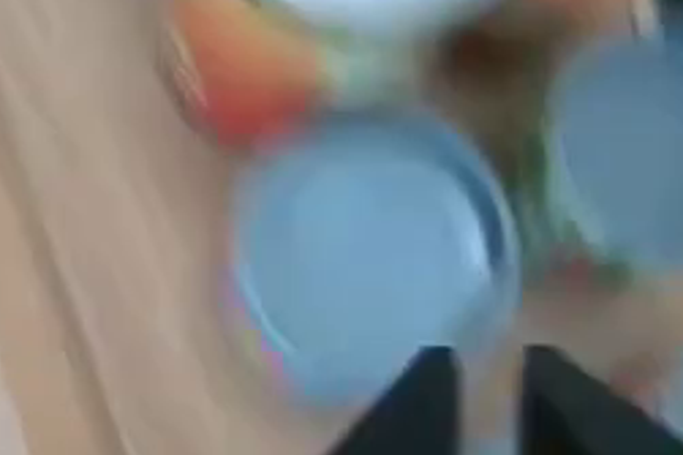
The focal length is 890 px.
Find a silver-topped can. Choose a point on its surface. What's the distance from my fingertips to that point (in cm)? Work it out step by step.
Where the fingertips would meet: at (484, 392), depth ≈ 10.9 cm
Silver-topped can: at (376, 241), depth ≈ 20.5 cm
Ahead = object depth − fingertip depth = 20.5 − 10.9 = 9.6 cm
Right of the fingertips ≈ -1.6 cm
Down from the fingertips ≈ -1.8 cm
Distance = √(ahead² + right² + down²) = √(9.6² + (-1.6)² + (-1.8)²) = 9.9 cm
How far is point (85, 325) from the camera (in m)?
0.237
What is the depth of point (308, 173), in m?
0.203
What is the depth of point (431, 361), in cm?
9.9
